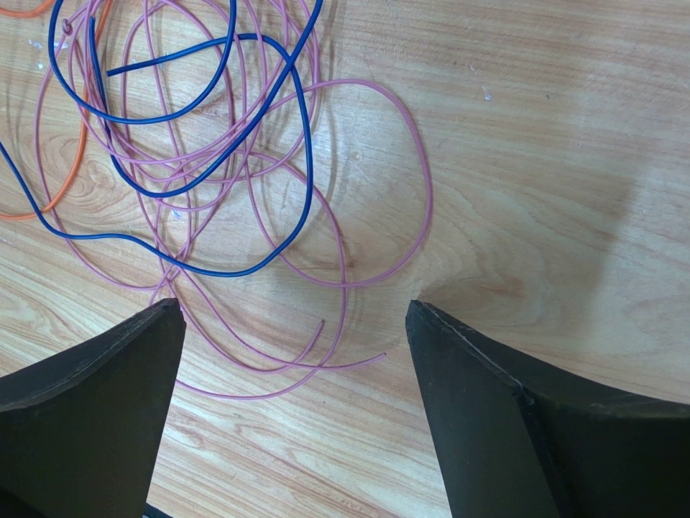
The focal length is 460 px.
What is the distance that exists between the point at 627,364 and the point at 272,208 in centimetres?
11.8

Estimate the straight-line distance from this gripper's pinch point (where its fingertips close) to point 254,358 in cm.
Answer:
4.5

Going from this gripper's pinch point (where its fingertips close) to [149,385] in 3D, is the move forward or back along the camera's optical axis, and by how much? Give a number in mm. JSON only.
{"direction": "back", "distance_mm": 36}

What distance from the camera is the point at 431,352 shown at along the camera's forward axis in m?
0.135

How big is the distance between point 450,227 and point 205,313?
101 millimetres

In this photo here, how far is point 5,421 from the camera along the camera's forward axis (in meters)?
0.057

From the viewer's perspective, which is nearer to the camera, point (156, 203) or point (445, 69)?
point (445, 69)

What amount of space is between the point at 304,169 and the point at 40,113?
12.0cm

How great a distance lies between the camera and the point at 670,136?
0.121 m

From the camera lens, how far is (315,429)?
7.18 inches

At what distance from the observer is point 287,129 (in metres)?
0.150

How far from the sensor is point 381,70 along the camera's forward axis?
136 millimetres

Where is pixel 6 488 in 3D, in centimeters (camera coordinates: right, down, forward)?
(-4.6, 3.1, 5.9)

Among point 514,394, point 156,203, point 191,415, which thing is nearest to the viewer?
point 514,394

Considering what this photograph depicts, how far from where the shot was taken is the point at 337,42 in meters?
0.138

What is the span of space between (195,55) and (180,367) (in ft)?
0.412

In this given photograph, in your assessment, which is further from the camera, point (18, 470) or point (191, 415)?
point (191, 415)

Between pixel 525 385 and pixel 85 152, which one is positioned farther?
pixel 85 152

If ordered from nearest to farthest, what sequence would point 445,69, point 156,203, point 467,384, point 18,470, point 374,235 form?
1. point 18,470
2. point 467,384
3. point 445,69
4. point 374,235
5. point 156,203

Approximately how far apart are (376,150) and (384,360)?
0.236 ft

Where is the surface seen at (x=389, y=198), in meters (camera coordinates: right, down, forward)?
(0.013, -0.019, 0.147)

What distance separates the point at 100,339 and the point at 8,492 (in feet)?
0.154

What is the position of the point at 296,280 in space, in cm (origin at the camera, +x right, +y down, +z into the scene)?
(-1.8, 0.8, 16.5)

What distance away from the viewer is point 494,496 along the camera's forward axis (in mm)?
92

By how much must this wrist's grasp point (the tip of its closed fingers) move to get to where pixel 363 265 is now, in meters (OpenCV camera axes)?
(0.021, -0.015, 0.007)

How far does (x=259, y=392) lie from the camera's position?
0.610 feet

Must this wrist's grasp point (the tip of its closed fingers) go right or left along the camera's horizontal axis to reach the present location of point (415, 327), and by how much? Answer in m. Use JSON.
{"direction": "right", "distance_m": 0.037}
